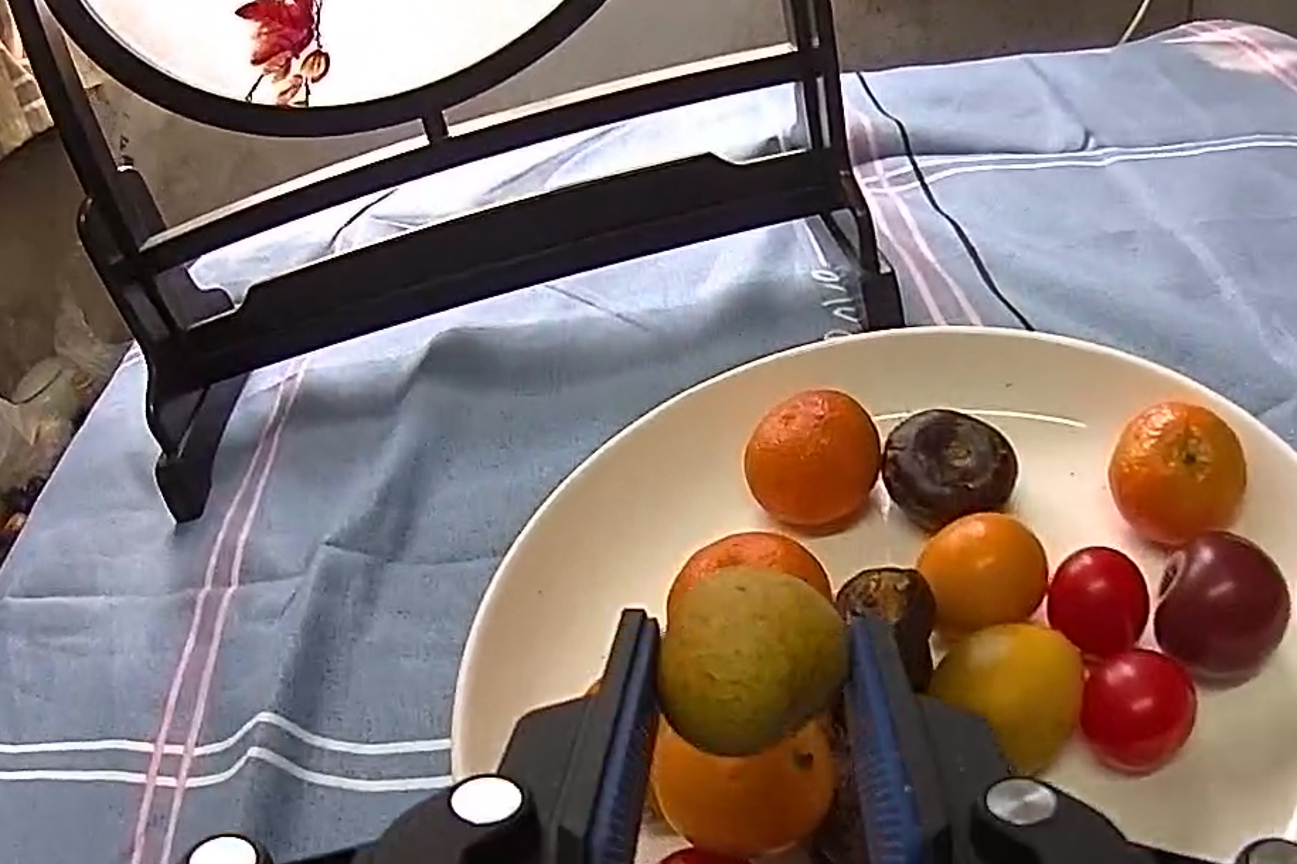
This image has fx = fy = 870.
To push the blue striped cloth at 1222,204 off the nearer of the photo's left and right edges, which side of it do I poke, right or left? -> left
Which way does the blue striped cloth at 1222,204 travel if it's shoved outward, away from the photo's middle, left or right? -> right
